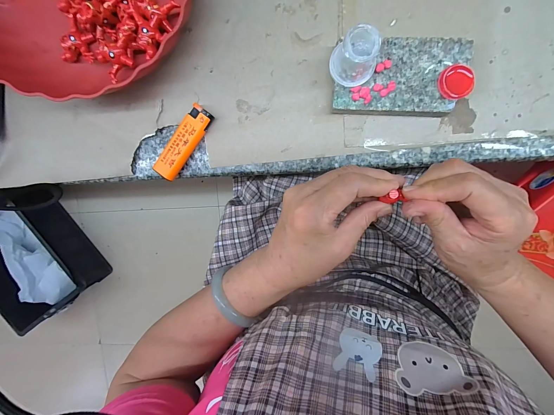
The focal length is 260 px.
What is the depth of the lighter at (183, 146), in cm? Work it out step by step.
Edge pixels: (206, 110), (161, 176)
True size ≈ 8.1 cm
Size in pixels = √((206 − 161)² + (176 − 110)²) = 80 px
Depth = focal length × true size ÷ size in pixels = 260 × 8.1 ÷ 80 = 26.3 cm
